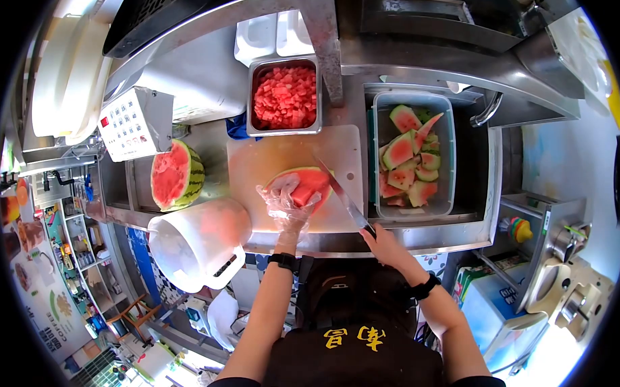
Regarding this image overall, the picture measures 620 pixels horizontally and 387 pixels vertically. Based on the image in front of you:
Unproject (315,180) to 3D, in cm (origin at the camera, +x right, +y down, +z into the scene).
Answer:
(1.3, -3.0, 47.1)

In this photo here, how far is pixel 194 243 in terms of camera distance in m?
0.35

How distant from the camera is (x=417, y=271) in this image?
35.6cm

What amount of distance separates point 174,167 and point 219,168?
15.5 cm

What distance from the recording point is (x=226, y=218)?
51.5 cm

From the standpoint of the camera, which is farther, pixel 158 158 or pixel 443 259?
pixel 443 259

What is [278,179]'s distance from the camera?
0.47m

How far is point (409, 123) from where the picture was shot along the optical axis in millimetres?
600

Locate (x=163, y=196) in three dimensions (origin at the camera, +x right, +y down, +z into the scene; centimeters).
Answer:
(-43.3, 1.6, 50.3)

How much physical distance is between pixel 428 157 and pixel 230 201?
632mm

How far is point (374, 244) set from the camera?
0.42 metres

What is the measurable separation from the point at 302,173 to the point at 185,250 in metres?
0.38

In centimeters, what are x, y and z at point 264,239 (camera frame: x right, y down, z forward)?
(-13.9, 14.2, 62.2)

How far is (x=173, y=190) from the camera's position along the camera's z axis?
18.29 inches

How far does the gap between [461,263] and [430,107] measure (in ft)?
4.44

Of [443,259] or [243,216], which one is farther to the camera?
[443,259]

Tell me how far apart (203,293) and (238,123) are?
74.24 inches

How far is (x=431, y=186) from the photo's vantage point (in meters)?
0.62

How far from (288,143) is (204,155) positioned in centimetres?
31.3

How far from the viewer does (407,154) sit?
0.60 m
